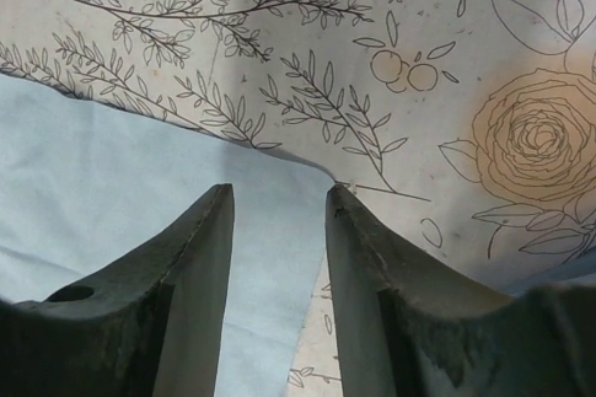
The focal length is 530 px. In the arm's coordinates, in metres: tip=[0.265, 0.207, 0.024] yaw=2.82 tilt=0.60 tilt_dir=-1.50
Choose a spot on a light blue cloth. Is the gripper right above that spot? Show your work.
Light blue cloth: at (89, 173)
Spot straight below the gripper: (295, 166)
Error right in the image ≈ -0.077 m
Error up in the image ≈ -0.011 m
Image right, in the arm's axes = (cos(yaw), sin(yaw)) = (cos(2.82), sin(2.82)) = (-0.949, 0.316)
Image up, in the arm's axes = (-sin(yaw), cos(yaw)) = (-0.316, -0.949)
Move = error right · image right + error up · image up = -0.077 · (-0.949, 0.316) + (-0.011) · (-0.316, -0.949) = (0.077, -0.014) m
Target = tip + move = (0.265, 0.207) + (0.077, -0.014) = (0.342, 0.193) m
Distance to move = √(0.077² + (-0.014)²) = 0.078 m
Lined up (within 0.02 m)? 0.078 ≥ 0.02, so no
